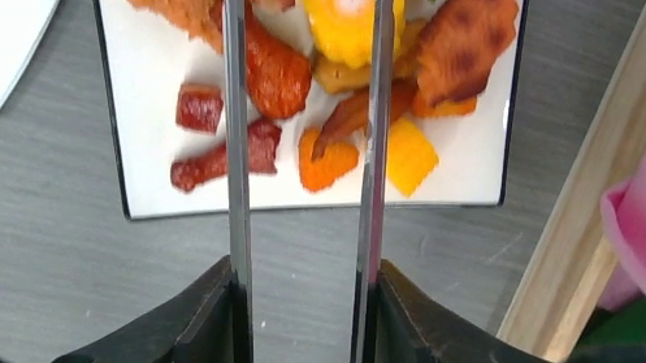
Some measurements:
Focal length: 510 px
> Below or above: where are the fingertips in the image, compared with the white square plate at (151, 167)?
below
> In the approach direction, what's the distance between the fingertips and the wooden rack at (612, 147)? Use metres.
0.124 metres
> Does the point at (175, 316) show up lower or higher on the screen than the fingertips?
lower
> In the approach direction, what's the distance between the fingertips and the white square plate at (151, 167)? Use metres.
0.109 metres
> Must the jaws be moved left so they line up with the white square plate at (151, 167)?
yes
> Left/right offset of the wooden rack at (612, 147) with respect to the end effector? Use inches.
right: 6.7 inches
